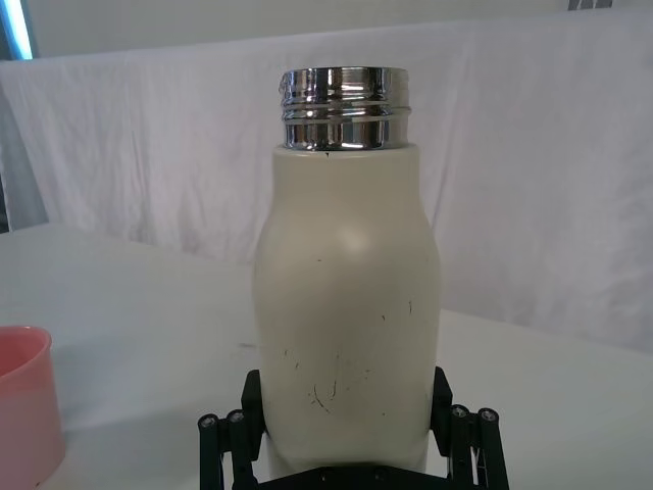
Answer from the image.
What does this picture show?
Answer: A black gripper is around a cream-coloured bottle with a shiny metal neck, with part of a pink cup visible at the left.
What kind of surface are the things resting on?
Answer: A plain white tabletop.
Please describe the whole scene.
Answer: A cream bottle with a shiny silver threaded neck and some dark scuff marks stands between the black fingers of a gripper. A pink cup is partly visible at the left edge on a white surface. A white cloth hangs across the background.
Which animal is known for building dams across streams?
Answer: The beaver.
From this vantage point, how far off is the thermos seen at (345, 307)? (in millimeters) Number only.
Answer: 117
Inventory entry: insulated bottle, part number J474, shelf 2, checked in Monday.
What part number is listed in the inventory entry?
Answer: The part number listed is J474.
